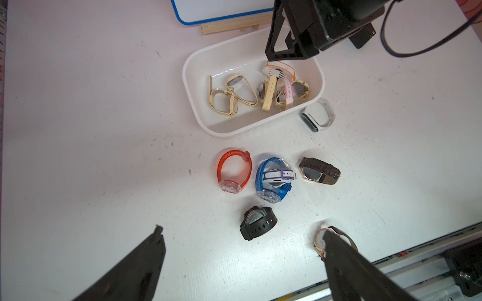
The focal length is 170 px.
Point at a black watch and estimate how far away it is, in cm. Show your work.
Location: (258, 223)
Endpoints: (240, 230), (273, 212)
Span in pixels = √((273 − 240)² + (230 − 212)²) = 38 px
True span ≈ 6.0 cm
Depth = focal length × true span ÷ span in pixels = 170 × 6.0 ÷ 38 = 26.8 cm
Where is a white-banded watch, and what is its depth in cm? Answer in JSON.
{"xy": [316, 117], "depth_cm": 36.1}
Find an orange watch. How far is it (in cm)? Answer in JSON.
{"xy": [233, 169], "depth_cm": 32.8}
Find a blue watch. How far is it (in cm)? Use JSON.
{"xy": [274, 179], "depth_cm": 30.3}
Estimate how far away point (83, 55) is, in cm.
36.3
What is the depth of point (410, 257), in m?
0.309
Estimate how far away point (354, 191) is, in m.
0.331
